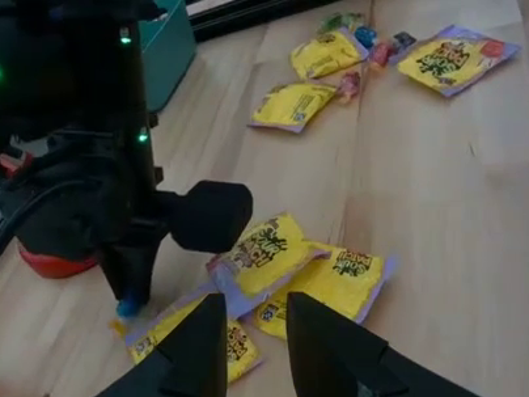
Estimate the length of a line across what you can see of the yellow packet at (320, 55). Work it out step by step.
Real span ≈ 7.6 cm
Opposite edges: (292, 65), (359, 42)
Span in pixels = √((359 − 292)² + (65 − 42)²) = 71 px
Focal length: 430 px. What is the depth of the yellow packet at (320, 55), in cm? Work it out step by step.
Distance = focal length × real span ÷ span in pixels = 430 × 7.6 ÷ 71 = 46.0 cm
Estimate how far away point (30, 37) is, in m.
0.20
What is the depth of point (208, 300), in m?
0.10
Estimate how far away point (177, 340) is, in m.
0.08
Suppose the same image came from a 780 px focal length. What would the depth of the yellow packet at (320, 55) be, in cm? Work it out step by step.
Distance = focal length × real span ÷ span in pixels = 780 × 7.6 ÷ 71 = 83.5 cm
